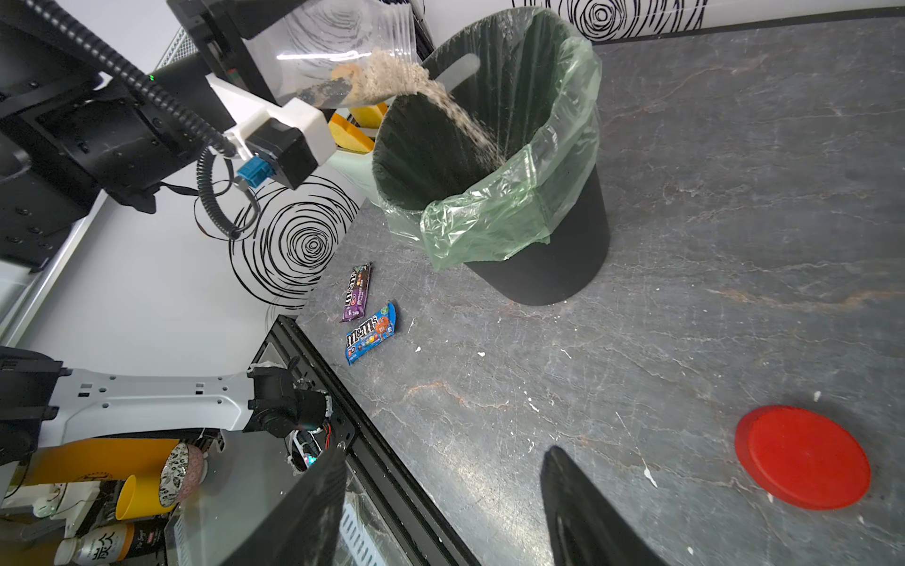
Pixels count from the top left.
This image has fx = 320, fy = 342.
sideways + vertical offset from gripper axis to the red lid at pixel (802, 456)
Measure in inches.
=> right by 11 / down by 5
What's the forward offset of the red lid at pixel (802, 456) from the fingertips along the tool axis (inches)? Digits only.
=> 4
